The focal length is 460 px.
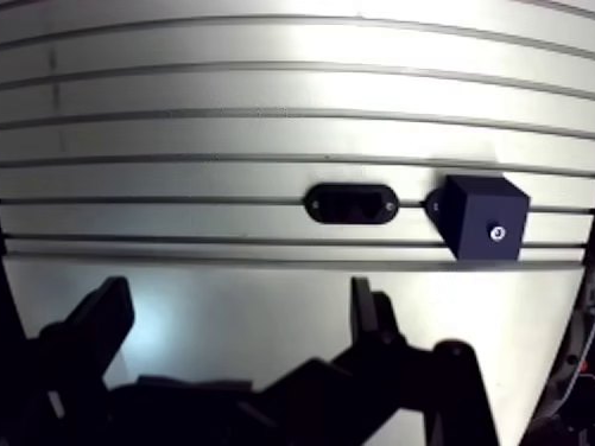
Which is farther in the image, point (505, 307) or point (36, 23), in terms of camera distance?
point (505, 307)

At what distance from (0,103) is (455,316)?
2.102 ft

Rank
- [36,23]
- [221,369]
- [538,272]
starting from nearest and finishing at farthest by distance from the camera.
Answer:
[36,23] → [538,272] → [221,369]

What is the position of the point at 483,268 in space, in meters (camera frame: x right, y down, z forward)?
(0.231, 0.056, 0.531)

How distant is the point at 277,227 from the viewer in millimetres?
522

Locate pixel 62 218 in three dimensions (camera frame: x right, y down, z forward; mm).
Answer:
(-298, -7, 522)

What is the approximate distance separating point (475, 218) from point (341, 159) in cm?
15.9

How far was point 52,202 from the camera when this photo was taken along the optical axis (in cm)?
51.7

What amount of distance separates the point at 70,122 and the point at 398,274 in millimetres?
430

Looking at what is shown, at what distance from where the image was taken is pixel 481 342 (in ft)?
1.86

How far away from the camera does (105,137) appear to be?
48.4cm

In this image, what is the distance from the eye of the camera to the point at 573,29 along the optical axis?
0.42 meters

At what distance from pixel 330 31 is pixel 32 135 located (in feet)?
1.22

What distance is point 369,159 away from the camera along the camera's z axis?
19.51 inches

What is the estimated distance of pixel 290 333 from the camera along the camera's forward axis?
1.857 feet

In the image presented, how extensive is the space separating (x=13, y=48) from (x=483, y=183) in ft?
1.88

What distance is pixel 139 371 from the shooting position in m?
0.59

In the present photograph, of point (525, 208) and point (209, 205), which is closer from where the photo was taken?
point (525, 208)

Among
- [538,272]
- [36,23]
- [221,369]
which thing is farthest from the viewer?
[221,369]

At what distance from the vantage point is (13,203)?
1.697ft

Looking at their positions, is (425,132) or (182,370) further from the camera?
(182,370)

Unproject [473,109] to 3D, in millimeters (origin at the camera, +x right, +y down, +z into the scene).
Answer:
(193, -127, 466)

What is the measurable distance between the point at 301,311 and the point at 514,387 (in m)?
0.36
